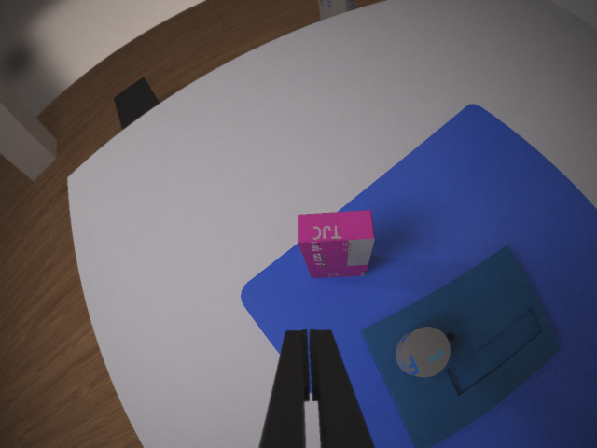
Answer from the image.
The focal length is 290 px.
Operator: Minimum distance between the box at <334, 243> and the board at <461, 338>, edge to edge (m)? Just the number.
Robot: 0.046
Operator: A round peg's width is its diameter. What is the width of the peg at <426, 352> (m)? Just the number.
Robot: 0.040
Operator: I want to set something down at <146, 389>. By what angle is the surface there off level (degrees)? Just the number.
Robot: 0
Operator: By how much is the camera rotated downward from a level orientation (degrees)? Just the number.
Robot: 62
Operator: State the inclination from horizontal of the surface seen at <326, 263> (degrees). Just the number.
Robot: 90
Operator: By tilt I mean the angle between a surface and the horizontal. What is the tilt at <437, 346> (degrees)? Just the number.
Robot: 0
